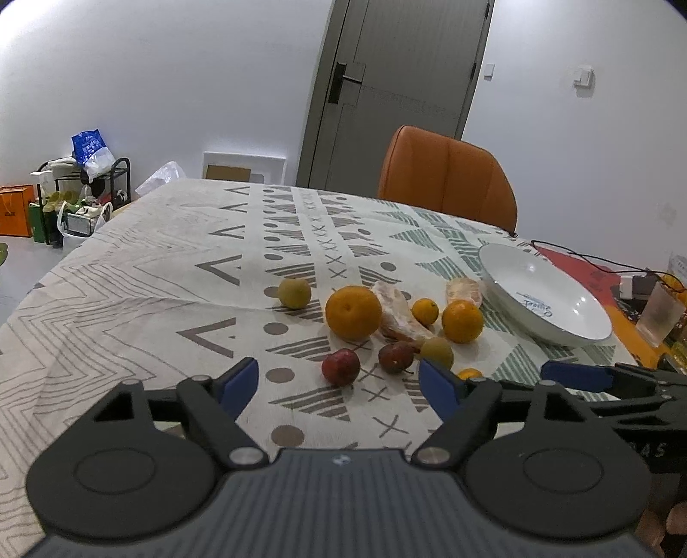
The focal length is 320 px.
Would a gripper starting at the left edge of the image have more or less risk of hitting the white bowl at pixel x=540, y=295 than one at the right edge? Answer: less
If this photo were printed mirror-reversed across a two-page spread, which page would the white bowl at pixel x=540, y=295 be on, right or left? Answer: left
